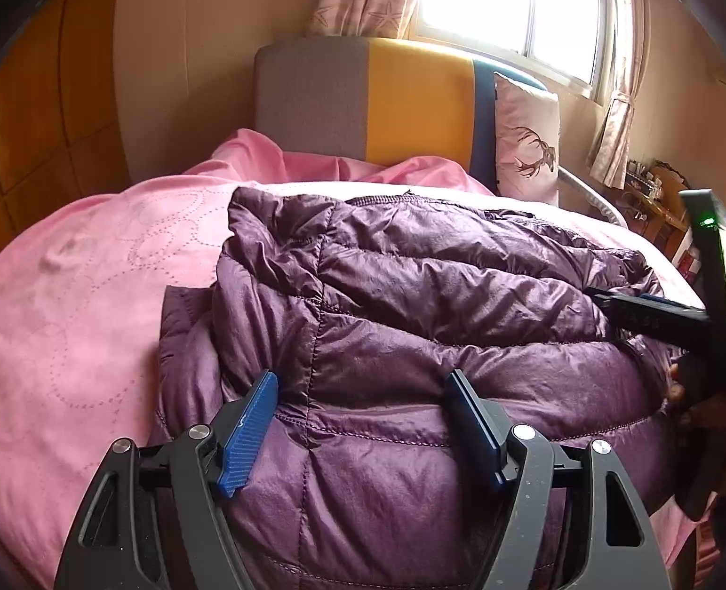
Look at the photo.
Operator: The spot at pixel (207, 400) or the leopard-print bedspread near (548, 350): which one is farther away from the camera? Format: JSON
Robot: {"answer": null}
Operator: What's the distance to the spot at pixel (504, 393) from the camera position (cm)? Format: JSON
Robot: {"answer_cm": 11.6}
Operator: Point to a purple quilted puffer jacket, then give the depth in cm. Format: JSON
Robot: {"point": [410, 317], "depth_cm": 13.5}
